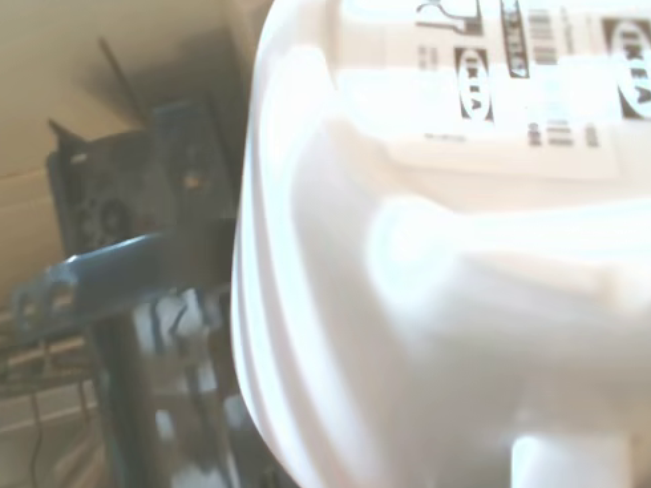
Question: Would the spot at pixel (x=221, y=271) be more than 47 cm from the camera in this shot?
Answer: No

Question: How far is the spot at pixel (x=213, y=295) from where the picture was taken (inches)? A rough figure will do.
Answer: 11 in

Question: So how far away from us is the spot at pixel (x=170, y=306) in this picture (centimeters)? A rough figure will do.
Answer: 27 cm

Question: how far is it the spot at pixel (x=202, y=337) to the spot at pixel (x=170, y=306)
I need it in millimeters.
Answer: 15 mm

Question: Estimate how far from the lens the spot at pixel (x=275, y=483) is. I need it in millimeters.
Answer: 262 mm

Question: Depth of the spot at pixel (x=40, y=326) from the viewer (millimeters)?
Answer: 236 mm

